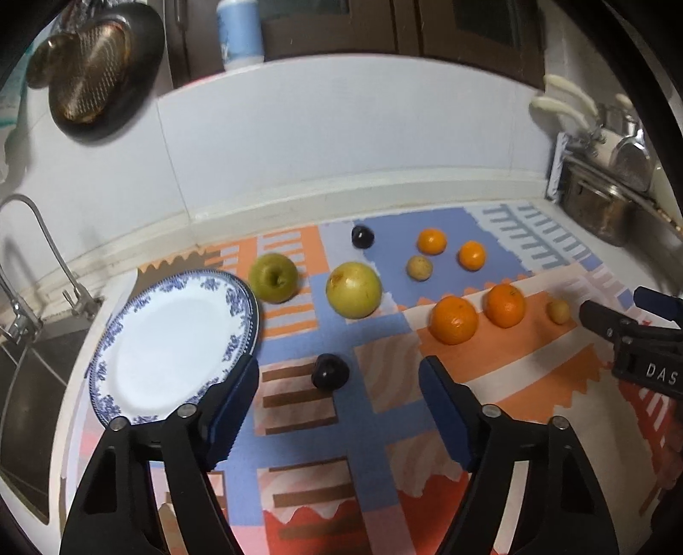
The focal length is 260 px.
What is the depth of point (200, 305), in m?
0.261
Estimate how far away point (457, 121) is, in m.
0.329
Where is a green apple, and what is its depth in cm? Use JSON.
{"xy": [273, 274], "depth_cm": 23.7}
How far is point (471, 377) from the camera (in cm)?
17.7
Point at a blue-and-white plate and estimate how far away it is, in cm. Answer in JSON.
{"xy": [176, 340], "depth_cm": 22.8}
